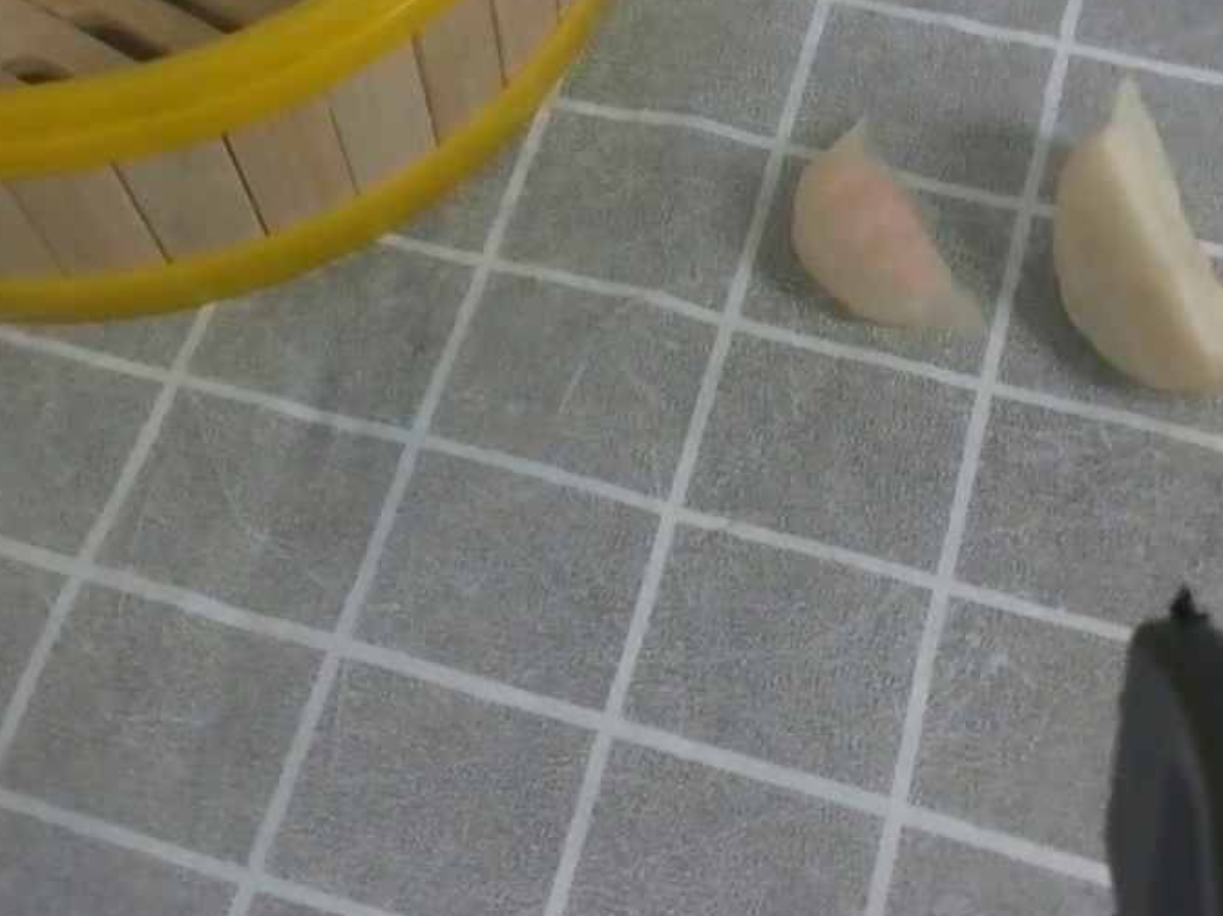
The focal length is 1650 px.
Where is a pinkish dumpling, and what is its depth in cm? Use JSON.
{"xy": [862, 241], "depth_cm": 30.2}
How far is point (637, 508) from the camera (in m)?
0.298
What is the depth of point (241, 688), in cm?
28.7
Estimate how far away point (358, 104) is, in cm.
28.8
